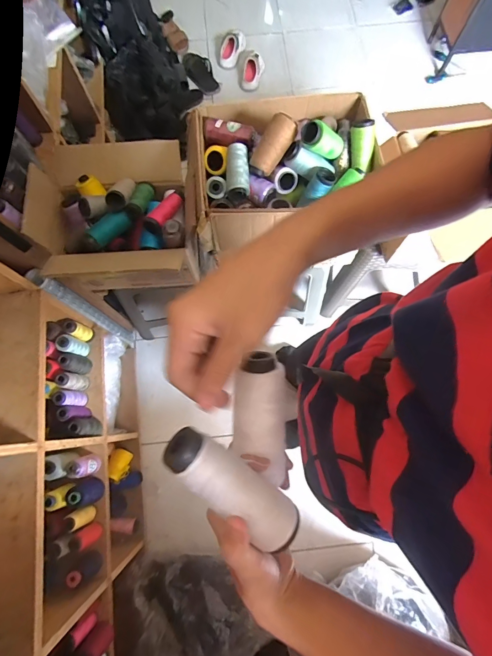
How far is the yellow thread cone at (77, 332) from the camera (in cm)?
98.4
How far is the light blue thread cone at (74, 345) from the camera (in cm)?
97.0
